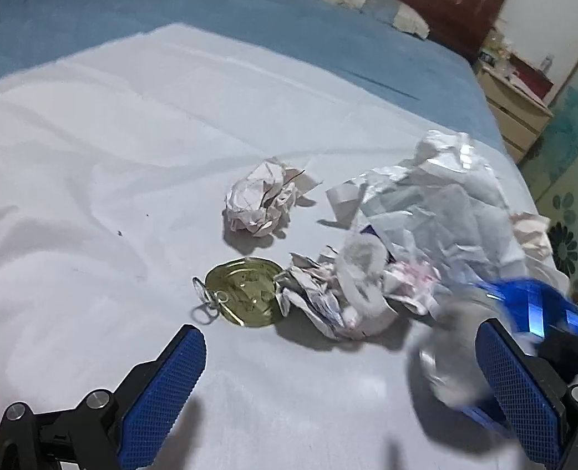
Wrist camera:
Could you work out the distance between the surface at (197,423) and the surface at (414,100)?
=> roughly 65.1 centimeters
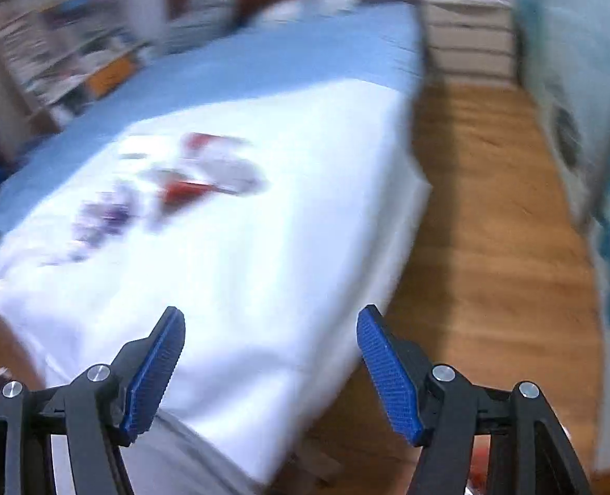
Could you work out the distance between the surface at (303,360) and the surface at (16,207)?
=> roughly 128.6 centimeters
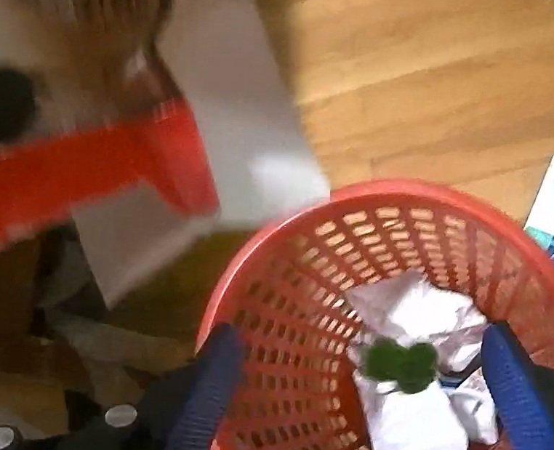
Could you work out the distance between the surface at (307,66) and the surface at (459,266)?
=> roughly 46.5 centimeters
